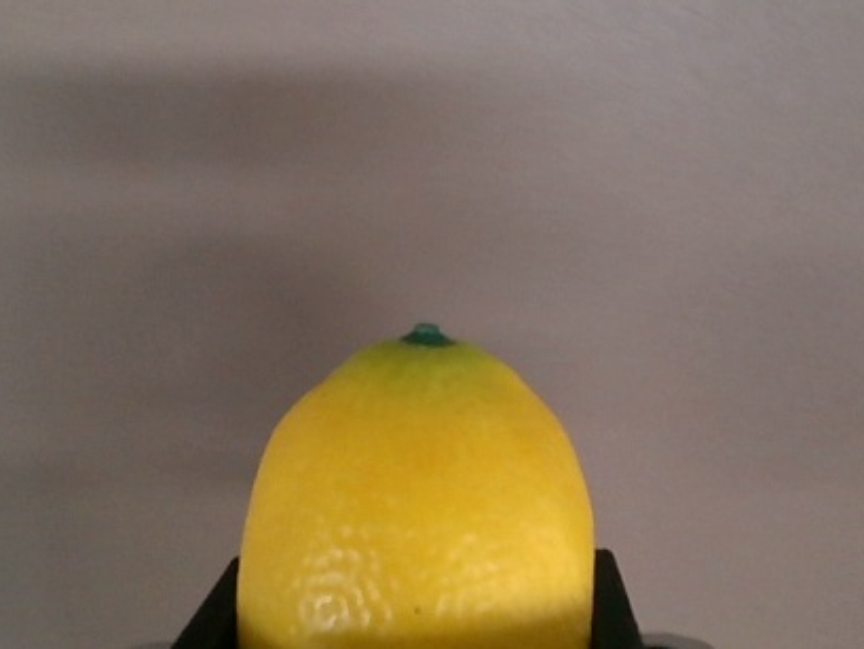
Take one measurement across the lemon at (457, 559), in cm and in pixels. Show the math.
Real size: about 5.5 cm
Endpoints: (241, 559), (592, 559)
Size in the image = 592 - 241 = 351 px
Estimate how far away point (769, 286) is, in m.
0.28
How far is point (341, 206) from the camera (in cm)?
26.6
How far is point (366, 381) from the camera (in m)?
0.14
